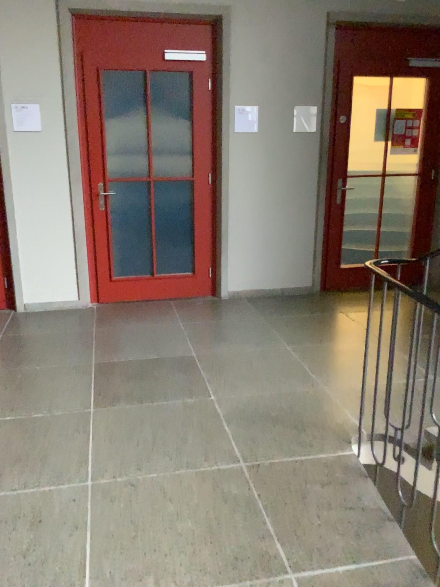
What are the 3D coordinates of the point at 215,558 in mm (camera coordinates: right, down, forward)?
(-17, 949, 1937)

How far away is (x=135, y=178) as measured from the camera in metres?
4.70

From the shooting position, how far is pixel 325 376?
11.3 ft

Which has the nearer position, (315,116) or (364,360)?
(364,360)

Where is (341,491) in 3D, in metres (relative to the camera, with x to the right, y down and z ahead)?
(0.52, 0.85, 2.32)

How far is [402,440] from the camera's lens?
2.48 m

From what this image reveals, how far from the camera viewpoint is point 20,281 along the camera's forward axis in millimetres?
4637

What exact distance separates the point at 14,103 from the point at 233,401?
9.79ft

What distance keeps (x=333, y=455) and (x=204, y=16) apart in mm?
3652

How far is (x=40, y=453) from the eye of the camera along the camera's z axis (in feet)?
8.39

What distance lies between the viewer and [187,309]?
4721mm

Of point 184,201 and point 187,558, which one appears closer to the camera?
point 187,558

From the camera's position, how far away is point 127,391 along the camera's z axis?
10.5 feet

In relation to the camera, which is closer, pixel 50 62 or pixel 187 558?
pixel 187 558

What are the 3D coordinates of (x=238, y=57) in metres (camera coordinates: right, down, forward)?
(0.16, -2.01, 4.59)

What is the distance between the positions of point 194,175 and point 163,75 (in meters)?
0.87

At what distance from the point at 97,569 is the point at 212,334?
237cm

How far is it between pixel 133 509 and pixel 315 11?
4.28 metres

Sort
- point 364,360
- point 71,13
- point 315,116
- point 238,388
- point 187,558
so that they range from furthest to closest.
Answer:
point 315,116 → point 71,13 → point 238,388 → point 364,360 → point 187,558

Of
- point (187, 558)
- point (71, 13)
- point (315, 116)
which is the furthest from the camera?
point (315, 116)

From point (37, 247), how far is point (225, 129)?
1.92m

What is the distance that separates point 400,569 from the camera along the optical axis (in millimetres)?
1897

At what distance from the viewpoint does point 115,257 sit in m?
4.83
